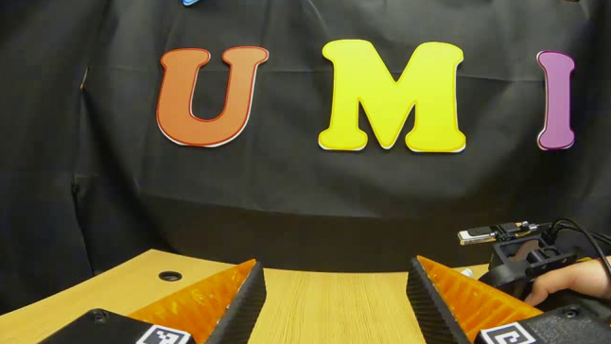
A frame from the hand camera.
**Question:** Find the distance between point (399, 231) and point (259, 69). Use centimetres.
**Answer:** 53.0 centimetres.

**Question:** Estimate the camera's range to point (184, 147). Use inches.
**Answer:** 26.2 inches.

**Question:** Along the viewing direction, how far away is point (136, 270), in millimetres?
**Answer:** 554 millimetres.

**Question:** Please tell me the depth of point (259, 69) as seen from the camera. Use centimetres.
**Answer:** 66.2 centimetres.

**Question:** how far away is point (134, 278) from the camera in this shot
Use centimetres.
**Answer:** 52.0 centimetres.

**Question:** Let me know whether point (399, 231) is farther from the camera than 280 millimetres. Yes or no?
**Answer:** Yes.

